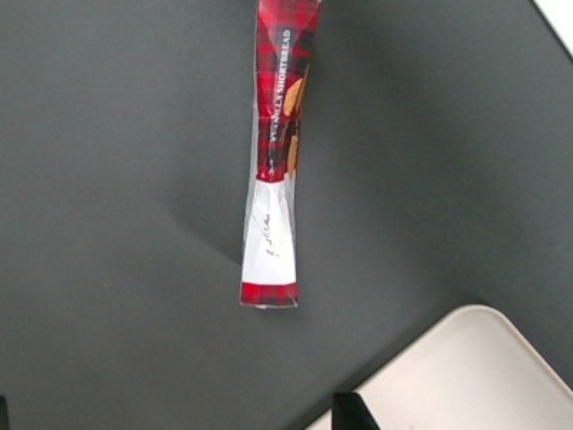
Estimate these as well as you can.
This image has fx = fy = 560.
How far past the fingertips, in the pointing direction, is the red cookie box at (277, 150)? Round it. 0.22 m ahead.
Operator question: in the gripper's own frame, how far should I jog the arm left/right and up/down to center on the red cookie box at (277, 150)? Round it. Go 0.06 m to the right and 0.06 m up.
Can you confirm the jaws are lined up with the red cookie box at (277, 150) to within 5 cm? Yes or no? no
